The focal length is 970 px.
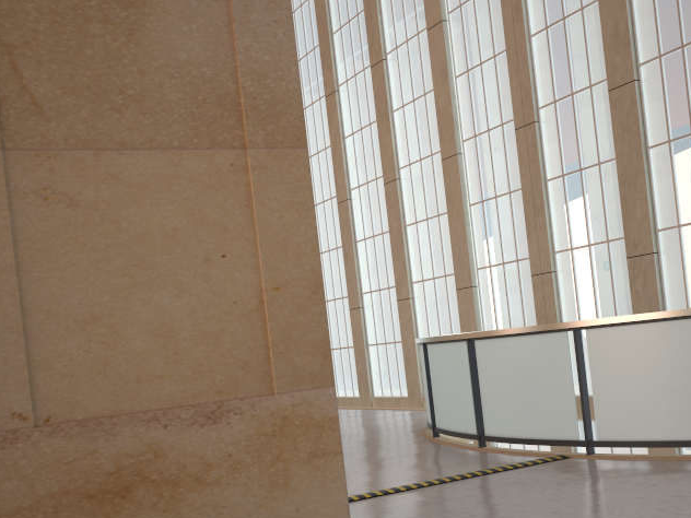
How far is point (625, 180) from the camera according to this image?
20.0m

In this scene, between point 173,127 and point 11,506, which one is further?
point 173,127

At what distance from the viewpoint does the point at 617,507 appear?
28.6 feet

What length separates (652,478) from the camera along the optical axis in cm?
1007

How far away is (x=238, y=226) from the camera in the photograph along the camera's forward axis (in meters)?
8.16

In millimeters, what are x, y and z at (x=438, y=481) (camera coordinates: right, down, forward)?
(1125, 2681, 11457)

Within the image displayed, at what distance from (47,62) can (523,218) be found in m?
17.1

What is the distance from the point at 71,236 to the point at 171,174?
0.95 m

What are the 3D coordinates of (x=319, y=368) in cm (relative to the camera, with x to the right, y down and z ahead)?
(-22, 94, 827)

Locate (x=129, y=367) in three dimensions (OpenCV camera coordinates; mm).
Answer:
(-1683, 852, 7610)

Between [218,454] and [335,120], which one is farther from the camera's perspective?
[335,120]

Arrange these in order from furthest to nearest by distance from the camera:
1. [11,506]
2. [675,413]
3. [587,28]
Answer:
[587,28] > [675,413] > [11,506]

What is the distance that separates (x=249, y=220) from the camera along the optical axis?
8.21 meters

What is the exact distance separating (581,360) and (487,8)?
46.4 feet

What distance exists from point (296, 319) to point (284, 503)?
5.08 feet

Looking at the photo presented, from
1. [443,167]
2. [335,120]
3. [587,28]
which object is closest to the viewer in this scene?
[587,28]

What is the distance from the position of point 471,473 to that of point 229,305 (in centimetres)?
501

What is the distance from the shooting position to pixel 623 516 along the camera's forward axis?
27.3 feet

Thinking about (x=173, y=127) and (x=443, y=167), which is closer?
(x=173, y=127)

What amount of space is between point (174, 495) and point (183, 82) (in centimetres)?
333

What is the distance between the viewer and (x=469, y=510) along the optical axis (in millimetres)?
9460

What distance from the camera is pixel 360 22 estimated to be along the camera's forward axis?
30270 millimetres

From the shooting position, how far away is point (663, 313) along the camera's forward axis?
11301 millimetres
